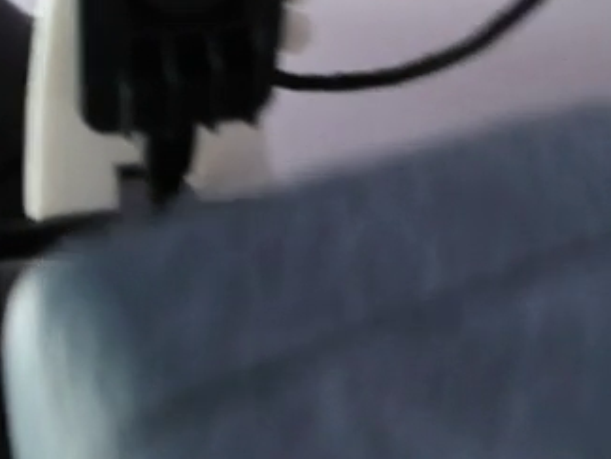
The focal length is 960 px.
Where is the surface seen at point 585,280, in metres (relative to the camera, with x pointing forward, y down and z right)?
(0.067, 0.004, 0.020)

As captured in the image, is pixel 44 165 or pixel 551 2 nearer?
pixel 44 165

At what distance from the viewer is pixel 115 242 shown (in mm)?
64

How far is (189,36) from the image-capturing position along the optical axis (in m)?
0.151

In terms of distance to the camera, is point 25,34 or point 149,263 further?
point 25,34

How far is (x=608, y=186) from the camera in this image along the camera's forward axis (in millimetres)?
74

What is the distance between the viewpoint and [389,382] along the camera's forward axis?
6.0 centimetres

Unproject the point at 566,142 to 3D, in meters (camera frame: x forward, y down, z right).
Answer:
(0.076, -0.007, 0.021)

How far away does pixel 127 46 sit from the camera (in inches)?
5.86

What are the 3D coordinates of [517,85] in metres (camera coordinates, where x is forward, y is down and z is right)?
(0.837, -0.127, 0.188)

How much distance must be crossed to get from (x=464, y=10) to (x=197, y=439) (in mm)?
797

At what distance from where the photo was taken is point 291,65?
2.733ft

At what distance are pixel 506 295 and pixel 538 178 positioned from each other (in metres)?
0.012

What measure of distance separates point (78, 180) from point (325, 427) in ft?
0.479

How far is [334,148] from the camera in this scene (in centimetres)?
85.4

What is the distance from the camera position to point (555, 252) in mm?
69

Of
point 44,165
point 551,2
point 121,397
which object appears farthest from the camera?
point 551,2

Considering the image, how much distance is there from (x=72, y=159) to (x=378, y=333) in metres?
0.139

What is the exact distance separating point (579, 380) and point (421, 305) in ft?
0.039

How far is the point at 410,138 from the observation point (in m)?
0.852

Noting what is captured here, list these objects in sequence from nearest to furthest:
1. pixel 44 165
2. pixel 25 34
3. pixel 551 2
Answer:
pixel 44 165, pixel 25 34, pixel 551 2

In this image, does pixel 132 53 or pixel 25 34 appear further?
pixel 25 34
